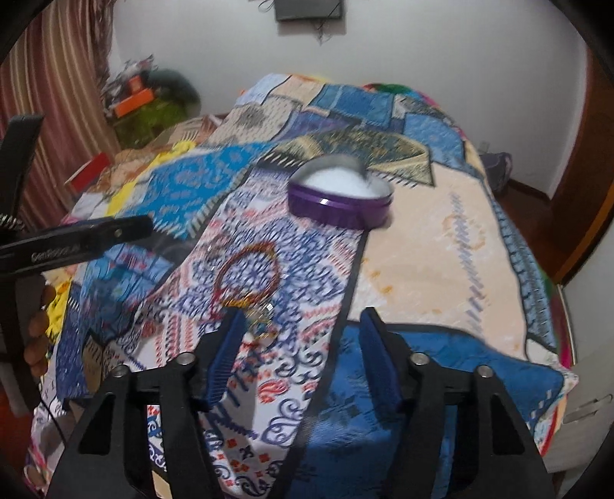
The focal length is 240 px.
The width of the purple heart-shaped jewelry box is 0.096 metres.
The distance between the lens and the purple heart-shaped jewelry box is 0.198 metres.
